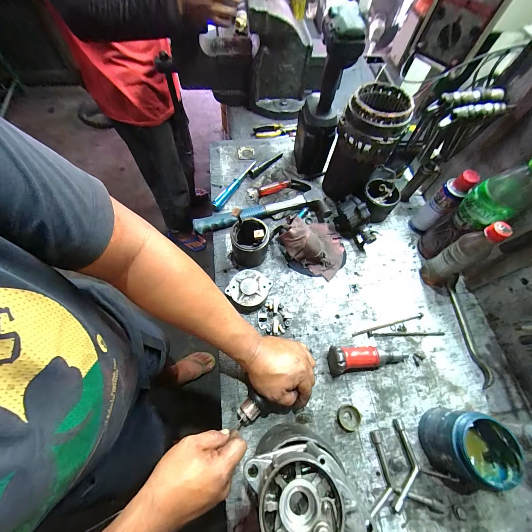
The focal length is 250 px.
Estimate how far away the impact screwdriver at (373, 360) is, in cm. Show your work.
Edges: (329, 371), (408, 356)
Actual size across the view ≈ 15.3 cm
Size in pixels = √((408 - 329)² + (371 - 356)²) = 80 px
Distance from the camera = focal length × actual size / size in pixels = 250 × 15.3 / 80 = 47.8 cm
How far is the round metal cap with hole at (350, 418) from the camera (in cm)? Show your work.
Edges: (348, 404), (348, 432)
Actual size across the view ≈ 5.1 cm
Size in pixels = 432 - 404 = 28 px
Distance from the camera = focal length × actual size / size in pixels = 250 × 5.1 / 28 = 45.5 cm
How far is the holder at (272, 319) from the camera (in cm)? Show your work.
Edges: (261, 307), (287, 329)
Actual size across the view ≈ 7.1 cm
Size in pixels = √((287 - 261)² + (329 - 307)²) = 34 px
Distance from the camera = focal length × actual size / size in pixels = 250 × 7.1 / 34 = 52.2 cm
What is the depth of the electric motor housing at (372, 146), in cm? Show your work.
Edges: (390, 83), (335, 201)
Actual size across the view ≈ 30.5 cm
Size in pixels = √((390 - 335)² + (201 - 83)²) = 130 px
Distance from the camera = focal length × actual size / size in pixels = 250 × 30.5 / 130 = 58.7 cm
